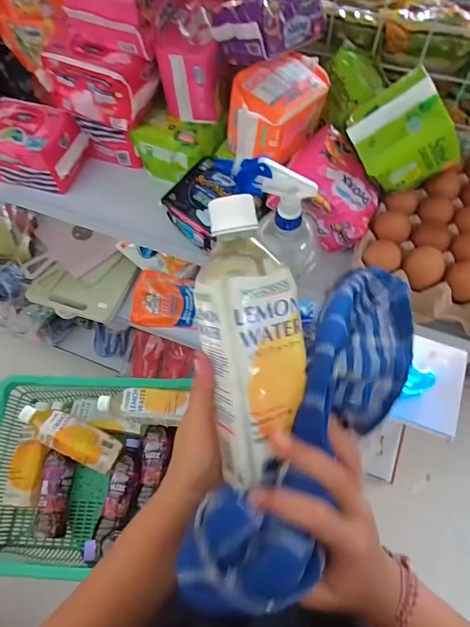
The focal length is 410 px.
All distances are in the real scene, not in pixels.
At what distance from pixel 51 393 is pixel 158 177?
52.9 centimetres

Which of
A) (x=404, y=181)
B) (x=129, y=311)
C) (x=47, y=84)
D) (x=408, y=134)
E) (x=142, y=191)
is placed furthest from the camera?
(x=129, y=311)

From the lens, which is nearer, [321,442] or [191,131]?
[321,442]

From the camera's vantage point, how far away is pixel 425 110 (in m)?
0.41

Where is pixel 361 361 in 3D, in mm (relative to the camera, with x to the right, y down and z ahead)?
(89, 34, 287)

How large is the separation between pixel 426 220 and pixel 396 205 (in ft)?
0.14

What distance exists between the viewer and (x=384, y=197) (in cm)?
52.7

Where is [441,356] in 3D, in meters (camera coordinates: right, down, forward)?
(0.357, 0.073, 0.707)

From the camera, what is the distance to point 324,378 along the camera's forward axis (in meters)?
0.27

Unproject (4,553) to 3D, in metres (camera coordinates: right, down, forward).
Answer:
(-0.421, 0.437, 0.747)

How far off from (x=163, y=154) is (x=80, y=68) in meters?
0.14

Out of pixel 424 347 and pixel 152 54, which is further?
pixel 424 347

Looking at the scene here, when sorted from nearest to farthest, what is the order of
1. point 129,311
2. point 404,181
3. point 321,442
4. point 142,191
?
point 321,442 → point 404,181 → point 142,191 → point 129,311

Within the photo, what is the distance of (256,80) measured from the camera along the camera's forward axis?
468 mm

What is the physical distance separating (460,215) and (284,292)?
1.213ft

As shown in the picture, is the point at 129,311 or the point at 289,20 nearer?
the point at 289,20

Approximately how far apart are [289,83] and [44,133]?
0.34 meters

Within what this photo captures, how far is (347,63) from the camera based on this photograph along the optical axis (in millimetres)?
496

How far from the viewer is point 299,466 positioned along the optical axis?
0.26m

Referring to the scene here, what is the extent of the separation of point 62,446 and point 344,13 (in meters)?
0.83

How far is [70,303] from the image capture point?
95.3 centimetres

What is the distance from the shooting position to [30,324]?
1.27 m

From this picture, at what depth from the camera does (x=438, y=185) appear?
52.1 cm
